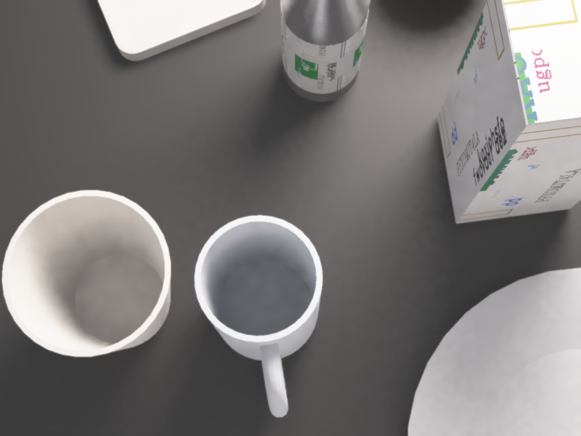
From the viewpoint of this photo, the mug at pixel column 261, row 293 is 59 cm away.
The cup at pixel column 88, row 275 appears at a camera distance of 60 cm.
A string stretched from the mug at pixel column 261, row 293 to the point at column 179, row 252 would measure 6 cm.
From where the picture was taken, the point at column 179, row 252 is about 60 cm away.
